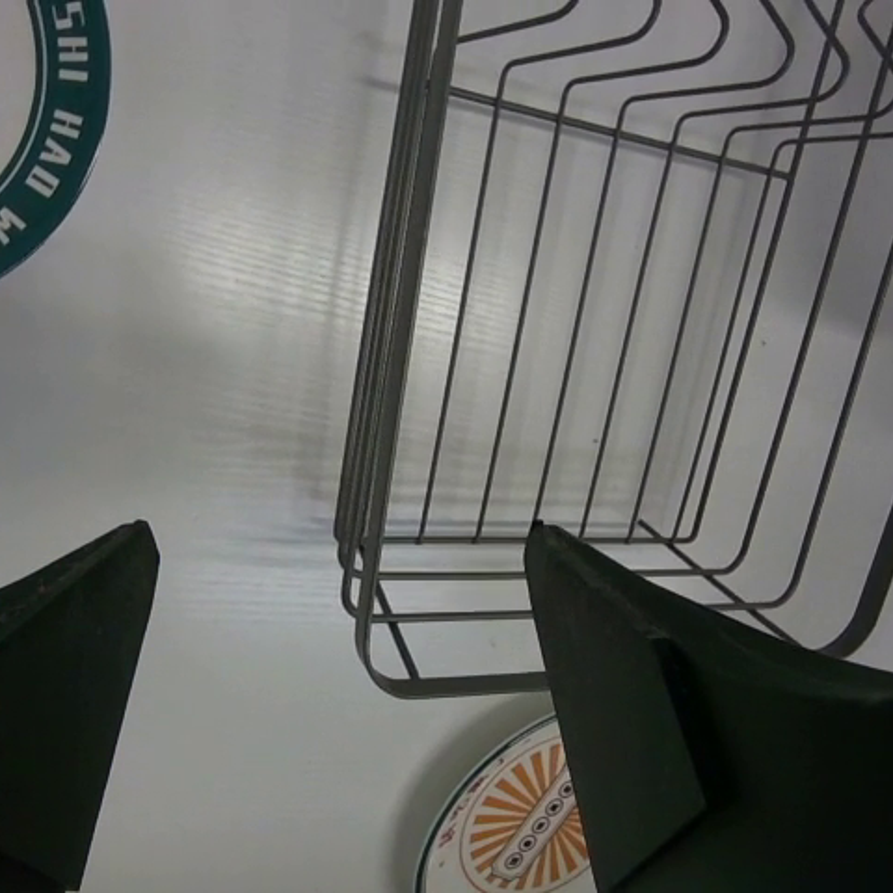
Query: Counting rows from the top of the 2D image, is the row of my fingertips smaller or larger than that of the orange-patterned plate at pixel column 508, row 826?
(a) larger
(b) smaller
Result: b
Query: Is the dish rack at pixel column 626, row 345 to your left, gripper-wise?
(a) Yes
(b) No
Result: b
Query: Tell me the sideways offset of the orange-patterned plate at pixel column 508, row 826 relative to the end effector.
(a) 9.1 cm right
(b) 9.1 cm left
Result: a
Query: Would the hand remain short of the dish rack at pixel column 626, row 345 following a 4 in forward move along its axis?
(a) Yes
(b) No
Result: a
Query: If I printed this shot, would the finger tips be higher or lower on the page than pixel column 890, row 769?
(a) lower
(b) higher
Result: b
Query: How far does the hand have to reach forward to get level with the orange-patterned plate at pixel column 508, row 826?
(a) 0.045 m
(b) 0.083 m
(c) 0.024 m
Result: c
